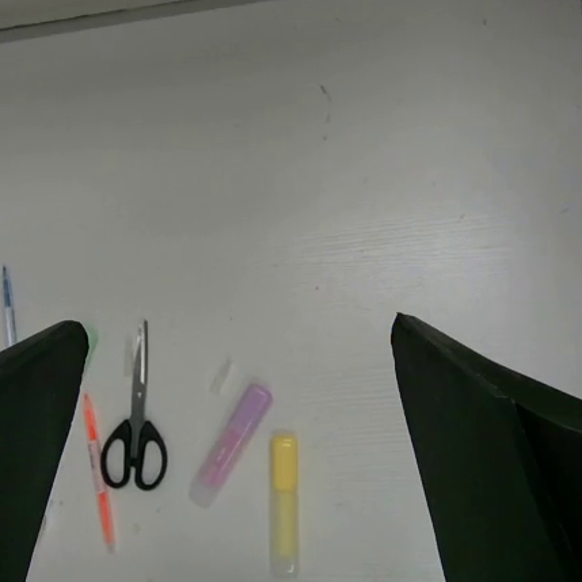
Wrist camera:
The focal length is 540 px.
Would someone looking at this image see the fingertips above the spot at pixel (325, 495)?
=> Yes.
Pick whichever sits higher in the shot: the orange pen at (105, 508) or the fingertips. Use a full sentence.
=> In the shot, the fingertips appear higher than the orange pen at (105, 508).
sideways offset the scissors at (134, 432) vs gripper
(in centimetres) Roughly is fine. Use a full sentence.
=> Seen from the wrist camera, the scissors at (134, 432) is offset from the fingertips by 11 cm left.
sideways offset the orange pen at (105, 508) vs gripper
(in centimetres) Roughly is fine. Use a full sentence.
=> Seen from the wrist camera, the orange pen at (105, 508) is offset from the fingertips by 14 cm left.
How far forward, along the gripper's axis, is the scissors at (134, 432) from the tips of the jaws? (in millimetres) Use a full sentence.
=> Counting only the direction the gripper points, the scissors at (134, 432) is ahead of the jaw tips by 120 mm.
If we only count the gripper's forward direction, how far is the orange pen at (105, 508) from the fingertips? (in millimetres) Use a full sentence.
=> The forward distance from the fingertips along the gripper's pointing direction to the orange pen at (105, 508) is 62 mm.
